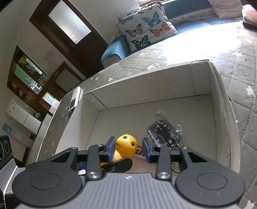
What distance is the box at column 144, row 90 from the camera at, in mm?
The depth is 215 mm.
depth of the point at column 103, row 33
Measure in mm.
About 1589 mm from the camera.
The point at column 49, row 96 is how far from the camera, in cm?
It's about 358.5 cm away.
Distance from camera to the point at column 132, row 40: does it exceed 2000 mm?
no
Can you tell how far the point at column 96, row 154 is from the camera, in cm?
Somewhere near 8.0 cm.
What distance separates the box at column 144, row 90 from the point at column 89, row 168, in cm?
17.8 cm or so.
